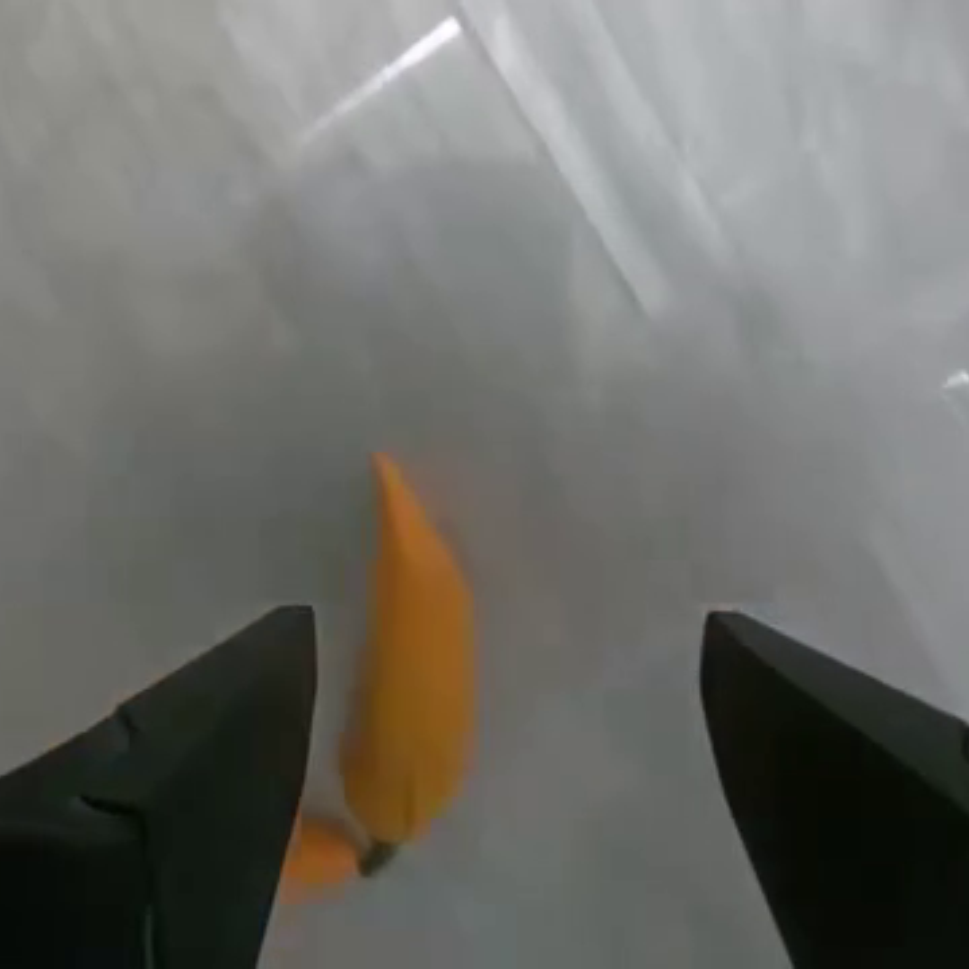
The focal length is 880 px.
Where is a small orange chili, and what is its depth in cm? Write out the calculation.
Pixel: (410, 660)
Endpoints: (394, 845), (433, 524)
Size in pixels = sqrt((433 - 394)^2 + (845 - 524)^2) = 323 px
Real size ≈ 4.7 cm
Depth = focal length * real size / size in pixels = 880 * 4.7 / 323 = 12.8 cm
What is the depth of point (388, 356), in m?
0.12
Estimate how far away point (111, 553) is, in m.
0.12
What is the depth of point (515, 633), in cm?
12.7
